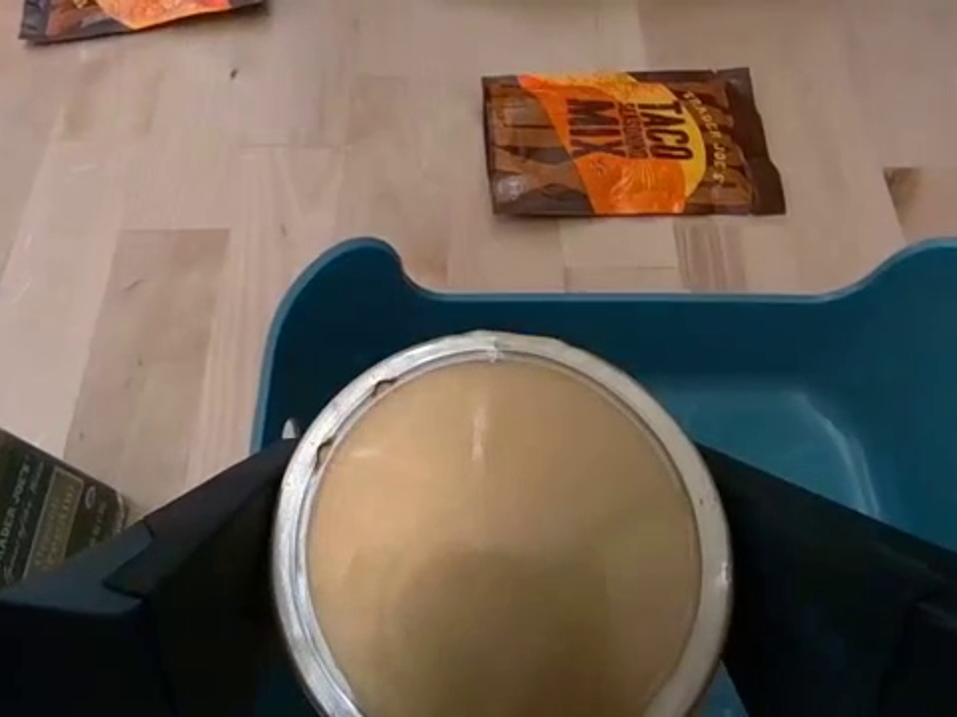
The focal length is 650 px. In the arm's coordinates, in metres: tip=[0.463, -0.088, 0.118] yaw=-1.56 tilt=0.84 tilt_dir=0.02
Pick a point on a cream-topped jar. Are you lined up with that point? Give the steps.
Cream-topped jar: at (499, 530)
Where the gripper would land if it went straight down: (479, 477)
Offset right in the image ≈ 0.001 m
Offset up in the image ≈ -0.015 m
Image right, in the arm's axes = (cos(yaw), sin(yaw)) = (cos(-1.56), sin(-1.56)) = (0.011, -1.000)
Image up, in the arm's axes = (-sin(yaw), cos(yaw)) = (1.000, 0.011)
Move = offset right * image right + offset up * image up = 0.001 * (0.011, -1.000) + (-0.015) * (1.000, 0.011) = (-0.015, -0.001) m
New position = tip + move = (0.463, -0.088) + (-0.015, -0.001) = (0.448, -0.089) m
Distance to move = sqrt((-0.015)^2 + (-0.001)^2) = 0.015 m
Lined up (within 0.02 m)? 0.015 < 0.02, so yes
